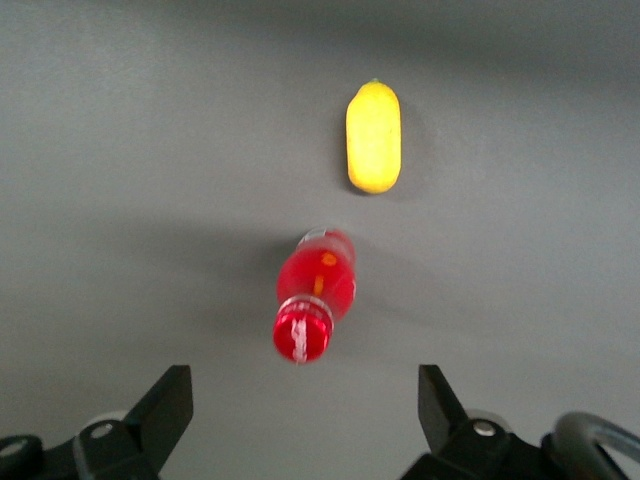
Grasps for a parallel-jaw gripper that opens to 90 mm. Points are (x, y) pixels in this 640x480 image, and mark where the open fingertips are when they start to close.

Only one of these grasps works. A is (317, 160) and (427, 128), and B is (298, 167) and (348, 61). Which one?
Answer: A

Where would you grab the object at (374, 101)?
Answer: [[333, 140], [409, 139]]

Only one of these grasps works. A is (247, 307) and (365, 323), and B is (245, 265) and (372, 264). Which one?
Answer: A

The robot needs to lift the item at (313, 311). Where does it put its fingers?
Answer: [[263, 291], [354, 310]]

